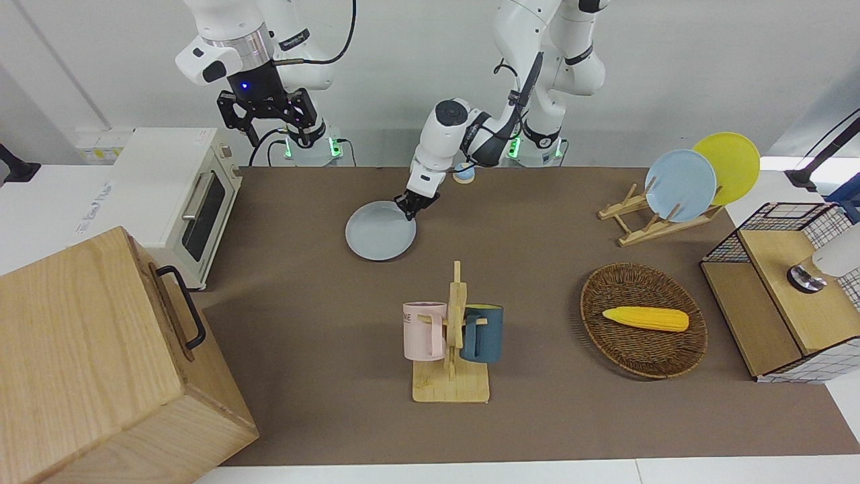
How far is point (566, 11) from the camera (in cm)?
99.4
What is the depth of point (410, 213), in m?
1.076
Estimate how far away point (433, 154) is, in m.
0.882
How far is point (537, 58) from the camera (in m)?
0.852
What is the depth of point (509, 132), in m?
0.901
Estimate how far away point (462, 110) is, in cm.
84.8
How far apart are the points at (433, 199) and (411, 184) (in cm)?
17.5
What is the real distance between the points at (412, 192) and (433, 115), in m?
0.215
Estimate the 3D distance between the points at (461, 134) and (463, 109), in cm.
4.9
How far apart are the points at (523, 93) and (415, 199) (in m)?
0.350
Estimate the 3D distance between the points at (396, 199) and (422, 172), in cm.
13.0
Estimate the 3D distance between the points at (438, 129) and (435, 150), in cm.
5.0
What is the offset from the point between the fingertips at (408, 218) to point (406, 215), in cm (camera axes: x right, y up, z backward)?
-0.6, 0.6, 2.3
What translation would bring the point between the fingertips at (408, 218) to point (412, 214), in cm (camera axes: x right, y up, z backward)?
1.2, 0.9, 2.2
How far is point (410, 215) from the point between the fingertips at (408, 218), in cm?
2.8
